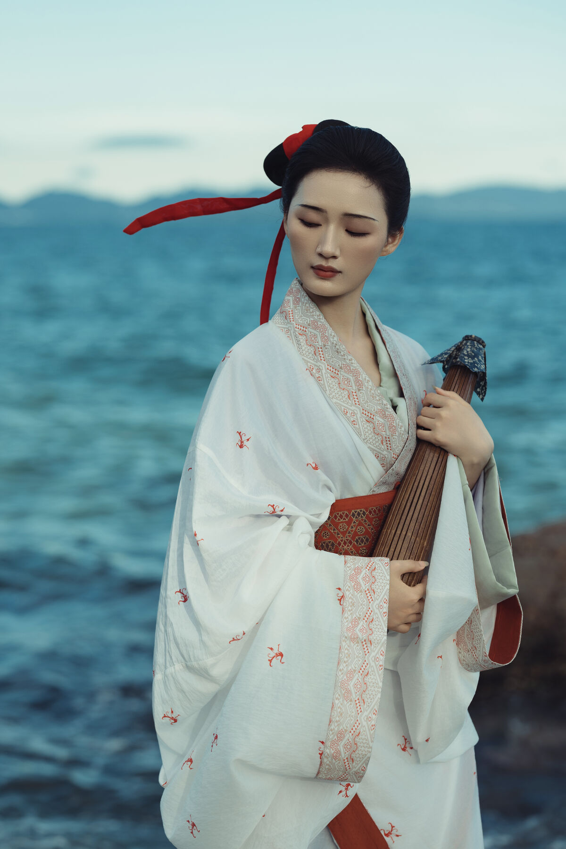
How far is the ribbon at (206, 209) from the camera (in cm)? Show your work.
Endpoints: (124, 231), (316, 124)
True span: about 31.4 cm
Span in the image = sqrt((316 - 124)^2 + (231 - 124)^2) = 220 px
Focal length: about 1980 px
Depth = focal length * true span / span in the image = 1980 * 31.4 / 220 = 282.6 cm
